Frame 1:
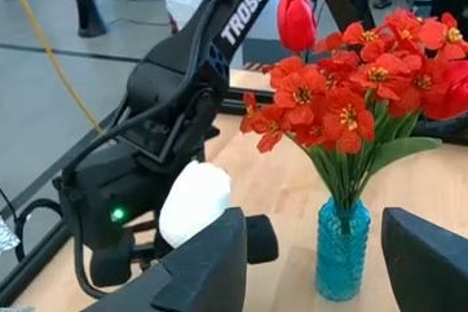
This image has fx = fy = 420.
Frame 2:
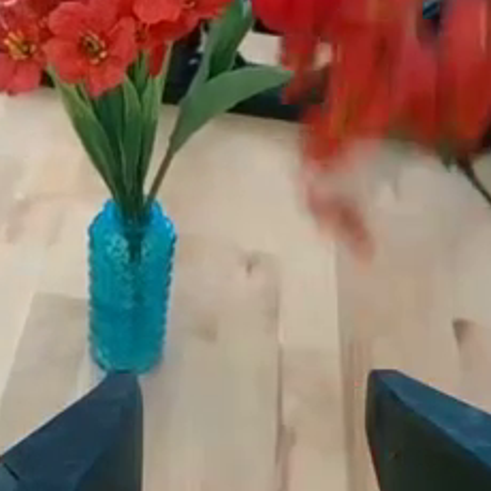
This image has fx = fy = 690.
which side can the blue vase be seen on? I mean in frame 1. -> right
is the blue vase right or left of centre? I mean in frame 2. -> left
